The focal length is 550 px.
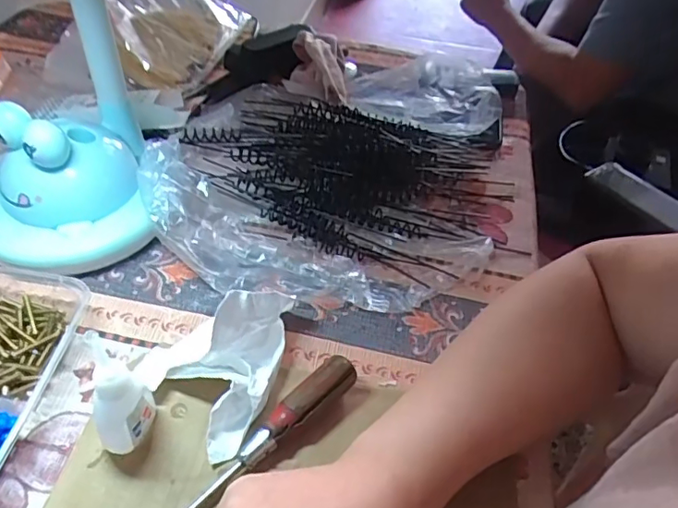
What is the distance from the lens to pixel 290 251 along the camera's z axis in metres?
0.40

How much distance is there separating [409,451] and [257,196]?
24.6cm

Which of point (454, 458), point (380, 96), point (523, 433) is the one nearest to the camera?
point (454, 458)

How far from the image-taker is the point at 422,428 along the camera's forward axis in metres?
0.28

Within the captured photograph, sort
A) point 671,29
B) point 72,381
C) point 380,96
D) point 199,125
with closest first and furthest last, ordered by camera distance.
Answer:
point 72,381 < point 199,125 < point 380,96 < point 671,29

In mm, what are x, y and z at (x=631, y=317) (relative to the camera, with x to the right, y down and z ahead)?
(164, 36, 311)

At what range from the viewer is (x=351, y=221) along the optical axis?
43.9 centimetres

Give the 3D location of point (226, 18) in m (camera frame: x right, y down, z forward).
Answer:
(-0.132, -0.278, 0.652)

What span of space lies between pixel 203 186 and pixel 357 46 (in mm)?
342

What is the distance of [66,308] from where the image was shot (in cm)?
37.1

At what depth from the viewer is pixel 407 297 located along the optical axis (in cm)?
39.9

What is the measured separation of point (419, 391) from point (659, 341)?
0.439ft

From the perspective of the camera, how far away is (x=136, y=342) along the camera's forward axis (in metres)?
0.36

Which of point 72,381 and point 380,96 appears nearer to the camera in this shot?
point 72,381

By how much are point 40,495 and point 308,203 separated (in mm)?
262

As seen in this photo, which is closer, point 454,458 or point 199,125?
point 454,458

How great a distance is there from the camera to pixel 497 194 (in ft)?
1.60

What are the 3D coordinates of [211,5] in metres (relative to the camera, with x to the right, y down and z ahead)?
(-0.153, -0.297, 0.661)

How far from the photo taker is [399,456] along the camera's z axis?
266mm

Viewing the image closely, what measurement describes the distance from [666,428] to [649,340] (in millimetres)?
72

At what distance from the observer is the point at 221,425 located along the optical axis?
31.6 centimetres

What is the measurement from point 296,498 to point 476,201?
0.31 metres

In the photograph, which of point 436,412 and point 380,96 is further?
point 380,96
